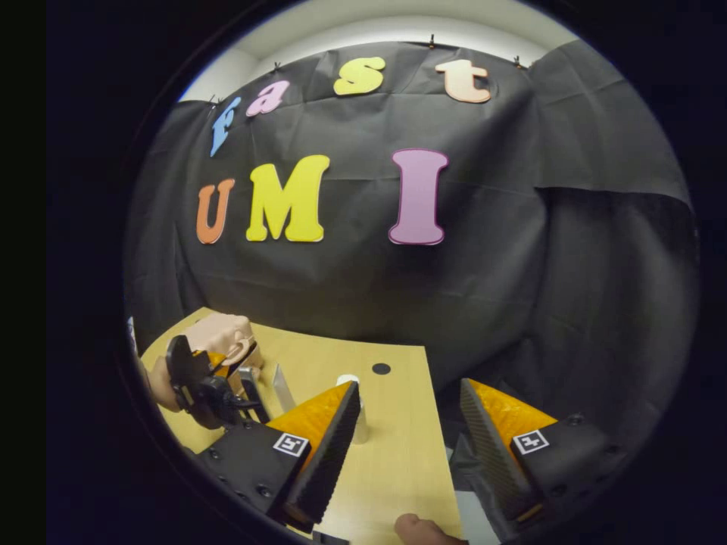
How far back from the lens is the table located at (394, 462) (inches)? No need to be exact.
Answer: 14
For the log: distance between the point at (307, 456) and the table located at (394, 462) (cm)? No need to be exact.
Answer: 44
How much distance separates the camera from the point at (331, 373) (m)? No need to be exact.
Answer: 0.65
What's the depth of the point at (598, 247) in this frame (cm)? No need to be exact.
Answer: 44
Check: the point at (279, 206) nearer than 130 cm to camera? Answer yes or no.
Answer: yes
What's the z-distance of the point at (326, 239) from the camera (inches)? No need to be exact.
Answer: 30
